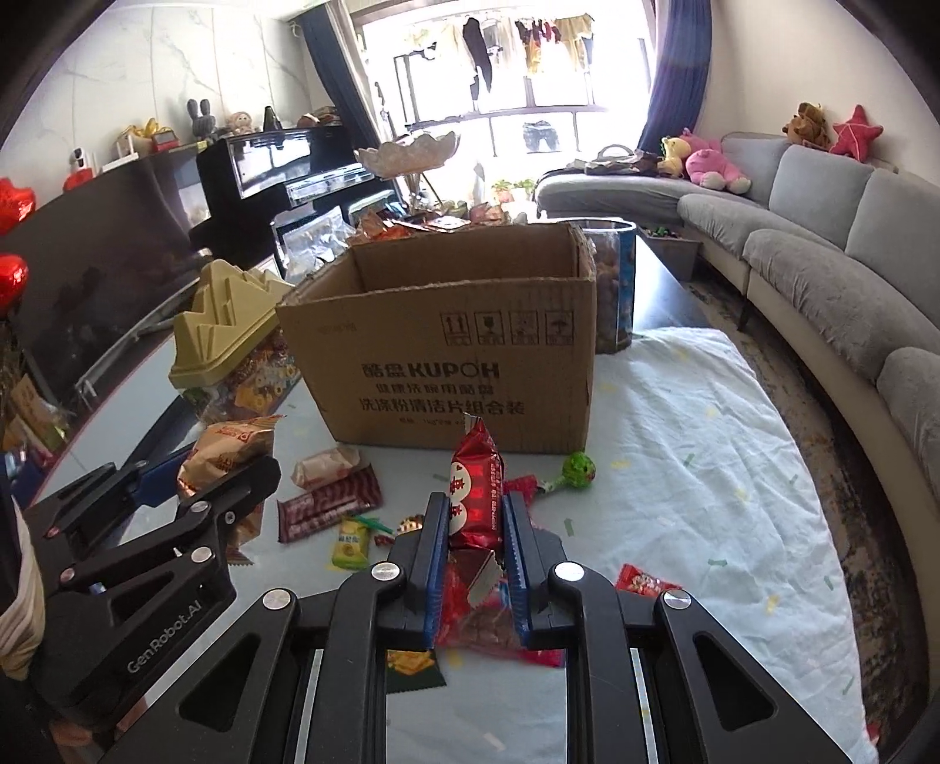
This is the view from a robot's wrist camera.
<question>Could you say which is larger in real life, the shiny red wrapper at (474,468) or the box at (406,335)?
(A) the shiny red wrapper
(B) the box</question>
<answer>B</answer>
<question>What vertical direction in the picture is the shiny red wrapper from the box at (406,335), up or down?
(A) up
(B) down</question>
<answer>B</answer>
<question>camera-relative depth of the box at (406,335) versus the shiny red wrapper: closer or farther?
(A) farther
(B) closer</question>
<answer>A</answer>
